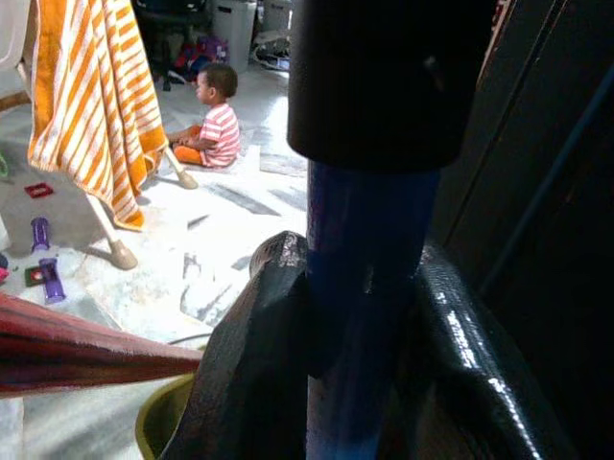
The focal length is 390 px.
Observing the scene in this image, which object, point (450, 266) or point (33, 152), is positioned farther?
point (33, 152)

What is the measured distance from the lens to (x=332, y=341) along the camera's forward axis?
0.241 feet

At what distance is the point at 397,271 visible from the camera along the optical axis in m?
0.064

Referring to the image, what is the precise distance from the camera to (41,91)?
95.5 centimetres

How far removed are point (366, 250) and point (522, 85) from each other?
0.375 meters

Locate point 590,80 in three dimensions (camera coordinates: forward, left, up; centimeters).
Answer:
(34.6, -25.4, 13.2)

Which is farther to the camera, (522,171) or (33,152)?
(33,152)

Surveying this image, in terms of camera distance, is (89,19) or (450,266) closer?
(450,266)

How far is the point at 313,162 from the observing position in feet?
0.198

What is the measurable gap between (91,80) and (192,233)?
1.802ft

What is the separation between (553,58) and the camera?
0.341m

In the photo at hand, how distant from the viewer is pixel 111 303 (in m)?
1.050

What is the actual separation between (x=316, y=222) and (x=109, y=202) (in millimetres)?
1243

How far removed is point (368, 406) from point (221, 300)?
3.538 ft

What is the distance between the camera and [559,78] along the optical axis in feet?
1.144

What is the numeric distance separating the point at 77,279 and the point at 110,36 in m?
0.667

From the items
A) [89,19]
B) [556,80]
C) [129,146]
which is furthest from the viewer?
[129,146]

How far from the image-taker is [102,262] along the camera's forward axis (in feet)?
3.829

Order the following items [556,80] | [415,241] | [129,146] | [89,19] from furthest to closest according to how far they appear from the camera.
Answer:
[129,146], [89,19], [556,80], [415,241]

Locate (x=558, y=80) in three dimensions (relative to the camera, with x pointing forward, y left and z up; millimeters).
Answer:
(349, -228, 133)

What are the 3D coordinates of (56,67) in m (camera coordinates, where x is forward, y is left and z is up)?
(0.935, 0.601, 0.386)

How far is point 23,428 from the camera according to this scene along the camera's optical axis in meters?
0.786

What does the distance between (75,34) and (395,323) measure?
115.0 centimetres
